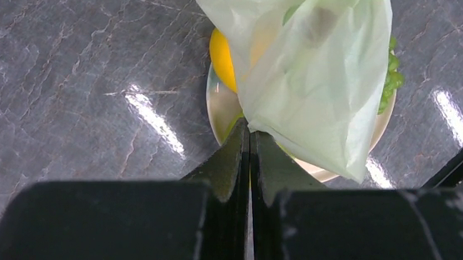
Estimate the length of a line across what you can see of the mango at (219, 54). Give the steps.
True size ≈ 5.2 cm
Edges: (214, 28), (227, 87)
Size in pixels = √((227 − 214)² + (87 − 28)²) = 60 px
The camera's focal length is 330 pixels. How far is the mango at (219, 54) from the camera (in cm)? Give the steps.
Distance from the camera = focal length × true size / size in pixels = 330 × 5.2 / 60 = 28.6 cm
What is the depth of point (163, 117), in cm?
31.6
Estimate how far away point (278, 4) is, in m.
0.139
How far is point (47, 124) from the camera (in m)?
0.292
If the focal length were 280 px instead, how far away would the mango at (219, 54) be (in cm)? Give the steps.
Distance from the camera = focal length × true size / size in pixels = 280 × 5.2 / 60 = 24.3 cm
